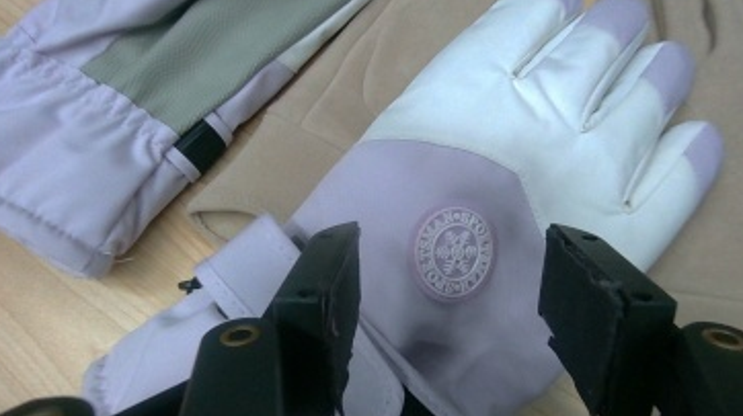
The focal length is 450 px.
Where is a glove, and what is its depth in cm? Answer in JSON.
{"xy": [122, 80], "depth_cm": 17.5}
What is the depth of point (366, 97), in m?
0.20
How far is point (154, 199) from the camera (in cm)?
17.2
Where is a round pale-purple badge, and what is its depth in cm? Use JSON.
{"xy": [454, 246], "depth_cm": 13.5}
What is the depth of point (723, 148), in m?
0.17
